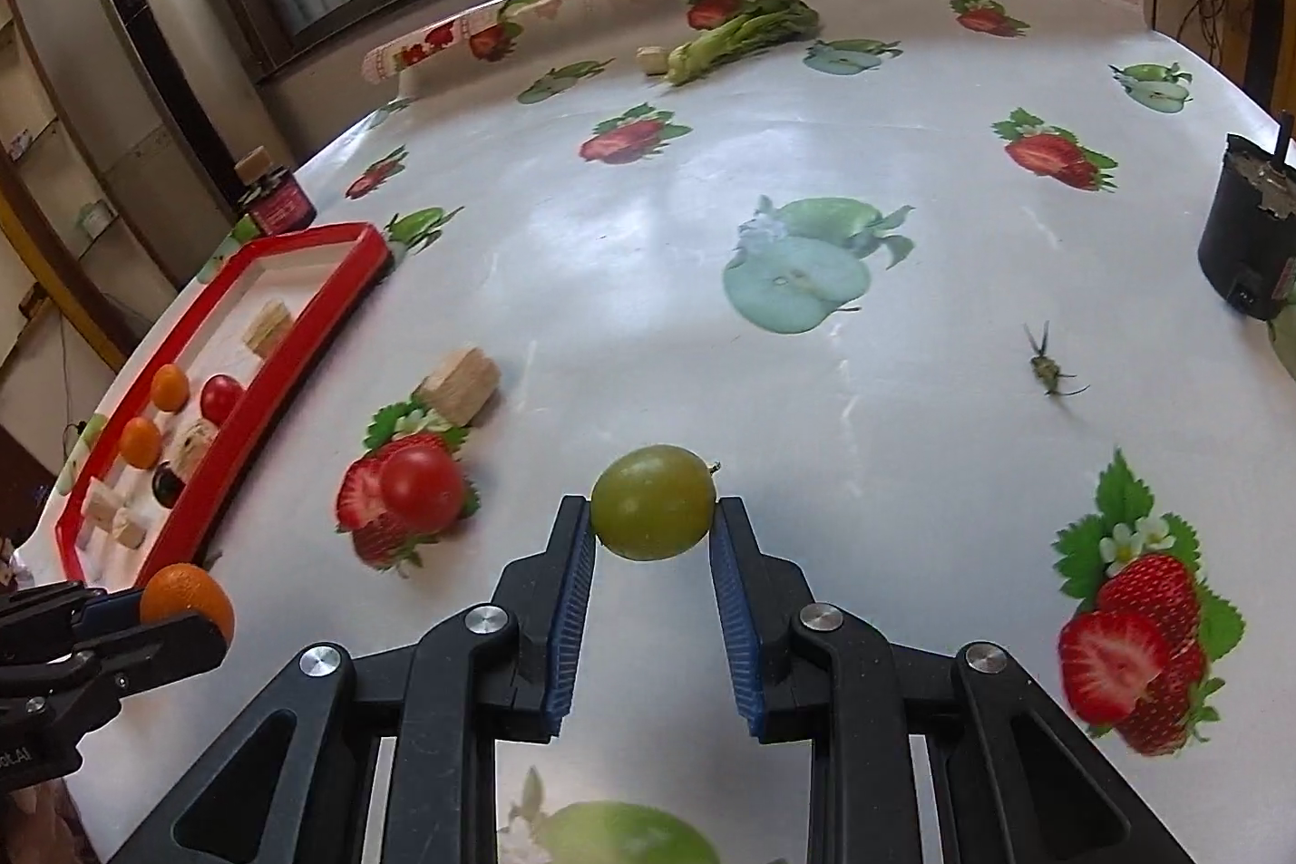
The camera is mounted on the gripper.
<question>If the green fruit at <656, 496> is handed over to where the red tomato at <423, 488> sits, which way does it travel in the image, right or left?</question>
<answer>left</answer>
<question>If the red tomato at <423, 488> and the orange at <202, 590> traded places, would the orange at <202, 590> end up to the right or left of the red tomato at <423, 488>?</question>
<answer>right</answer>
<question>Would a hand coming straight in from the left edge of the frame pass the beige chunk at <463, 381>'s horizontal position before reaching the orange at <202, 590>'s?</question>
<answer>no</answer>
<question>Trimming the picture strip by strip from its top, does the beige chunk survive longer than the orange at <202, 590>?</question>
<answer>no</answer>
